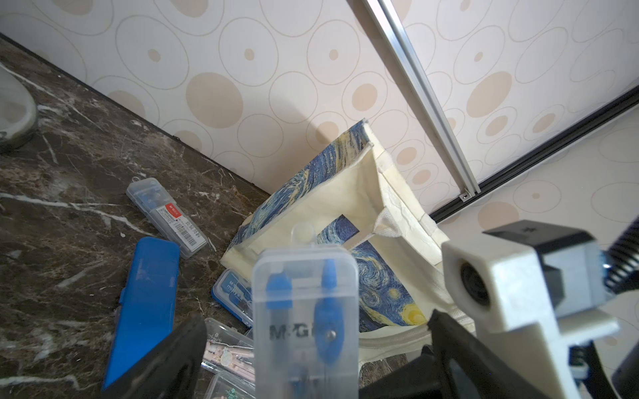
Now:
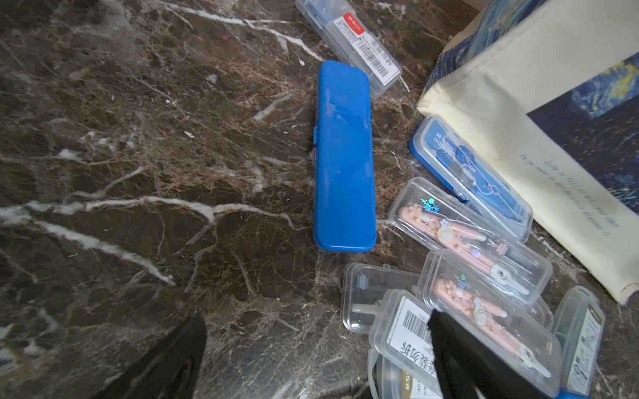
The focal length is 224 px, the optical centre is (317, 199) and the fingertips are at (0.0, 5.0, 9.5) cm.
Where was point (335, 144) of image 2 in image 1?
[140, 301]
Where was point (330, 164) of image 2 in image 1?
[131, 319]
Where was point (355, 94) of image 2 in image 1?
[165, 260]
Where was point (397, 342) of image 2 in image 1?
out of view
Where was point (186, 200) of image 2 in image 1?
out of view
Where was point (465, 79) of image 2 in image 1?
[244, 249]
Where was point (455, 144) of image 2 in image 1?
[243, 287]
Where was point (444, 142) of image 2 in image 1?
[235, 287]
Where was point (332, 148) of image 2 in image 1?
[136, 305]
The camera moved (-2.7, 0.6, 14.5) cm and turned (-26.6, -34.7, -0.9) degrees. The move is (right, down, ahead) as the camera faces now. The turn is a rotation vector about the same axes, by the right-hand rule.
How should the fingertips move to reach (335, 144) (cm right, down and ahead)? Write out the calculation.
Same point in image 1: (140, 301)
Lens distortion: small, but non-square pixels can throw off triangulation
Estimated depth ~ 18.6 cm
Right of the camera ~ 1.5 cm
Down from the camera ~ -4.3 cm
From the fingertips = (right, down, depth) - fingertips = (1.5, -4.3, 18.6) - (0.0, 5.0, 9.5) = (1.5, -9.3, 9.1) cm
If I closed now, would that point be between the fingertips? no
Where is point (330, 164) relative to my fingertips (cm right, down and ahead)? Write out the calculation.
Same point in image 1: (131, 319)
Lens distortion: small, but non-square pixels can throw off triangulation
Estimated depth ~ 18.0 cm
Right of the camera ~ 1.1 cm
Down from the camera ~ -2.6 cm
From the fingertips = (right, down, depth) - fingertips = (1.1, -2.6, 18.0) - (0.0, 5.0, 9.5) = (1.1, -7.6, 8.5) cm
If I closed now, would that point be between the fingertips? no
